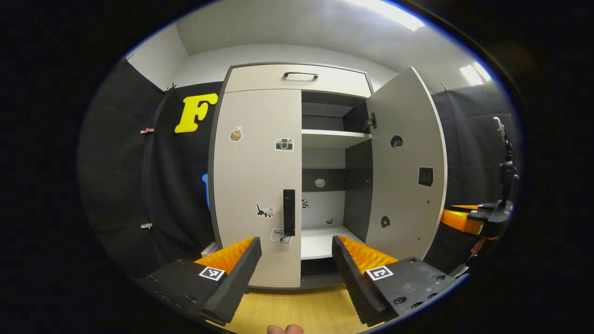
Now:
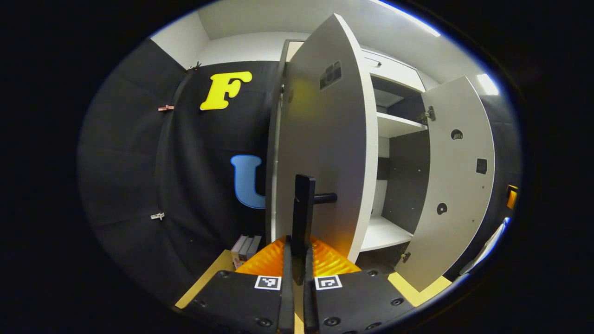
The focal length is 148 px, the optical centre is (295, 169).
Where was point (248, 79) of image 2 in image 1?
[214, 101]
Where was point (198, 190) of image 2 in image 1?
[178, 202]
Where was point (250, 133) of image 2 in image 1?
hidden
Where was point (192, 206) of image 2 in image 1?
[174, 217]
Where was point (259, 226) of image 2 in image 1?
hidden
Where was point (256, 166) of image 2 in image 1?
hidden
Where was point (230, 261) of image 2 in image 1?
hidden
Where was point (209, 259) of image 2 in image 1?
hidden
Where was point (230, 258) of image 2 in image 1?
hidden
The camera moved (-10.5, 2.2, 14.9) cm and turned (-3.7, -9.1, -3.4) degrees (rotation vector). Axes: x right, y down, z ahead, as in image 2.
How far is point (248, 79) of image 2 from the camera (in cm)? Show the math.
Same point in image 1: (214, 101)
Lens distortion: too large to triangulate
Estimated depth ≈ 67.2 cm
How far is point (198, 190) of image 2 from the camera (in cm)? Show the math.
Same point in image 1: (178, 202)
Lens distortion: too large to triangulate
Estimated depth ≈ 66.3 cm
